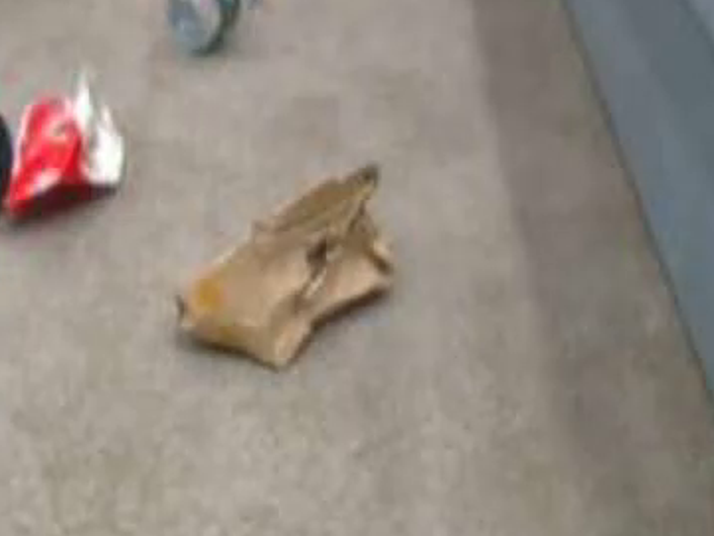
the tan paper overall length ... 159 millimetres
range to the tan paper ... 757 millimetres
